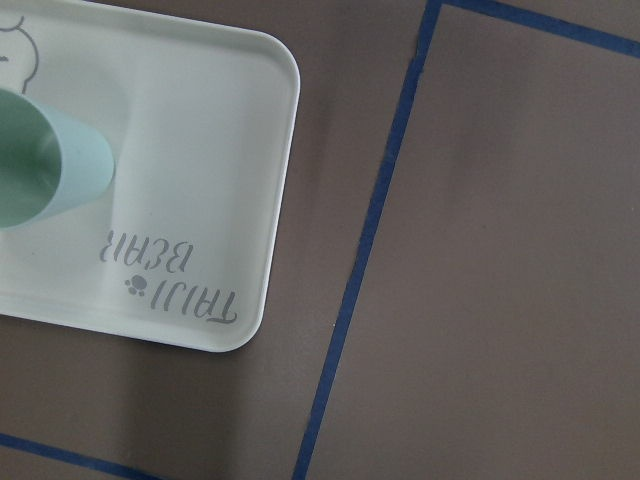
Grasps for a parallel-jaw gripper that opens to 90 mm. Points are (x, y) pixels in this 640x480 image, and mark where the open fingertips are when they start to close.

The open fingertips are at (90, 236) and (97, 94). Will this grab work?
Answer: No

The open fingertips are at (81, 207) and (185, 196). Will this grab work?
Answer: No

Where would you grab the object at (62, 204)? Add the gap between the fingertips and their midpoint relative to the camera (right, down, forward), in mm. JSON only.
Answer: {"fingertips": [[63, 234], [64, 91]], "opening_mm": 82, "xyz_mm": [-149, -43, 267]}

